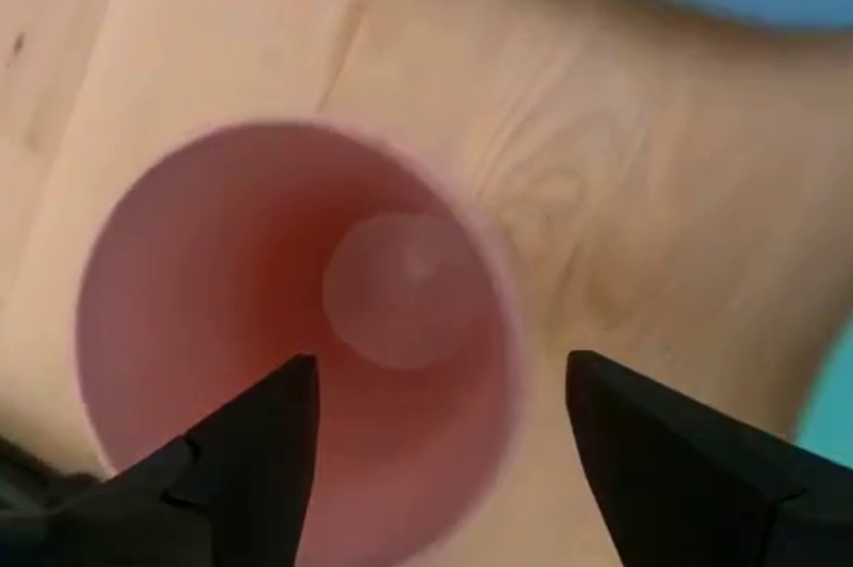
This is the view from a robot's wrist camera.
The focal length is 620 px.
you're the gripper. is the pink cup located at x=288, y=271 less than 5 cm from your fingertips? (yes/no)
no
